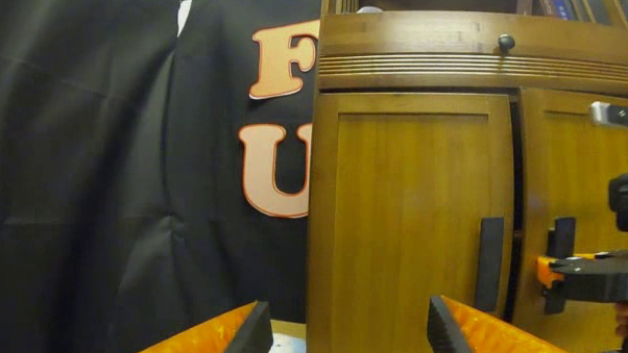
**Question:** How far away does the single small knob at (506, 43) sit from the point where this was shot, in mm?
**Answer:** It's roughly 383 mm from the lens.

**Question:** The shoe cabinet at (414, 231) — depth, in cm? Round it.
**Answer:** Its depth is about 43 cm.

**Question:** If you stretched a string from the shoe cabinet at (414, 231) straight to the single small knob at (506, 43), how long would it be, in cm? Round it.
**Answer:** Just about 33 cm.

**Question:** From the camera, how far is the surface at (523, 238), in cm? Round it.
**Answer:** Somewhere near 38 cm.

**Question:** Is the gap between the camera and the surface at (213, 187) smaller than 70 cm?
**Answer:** No

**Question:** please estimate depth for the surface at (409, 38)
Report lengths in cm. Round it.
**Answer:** Looks like 44 cm.

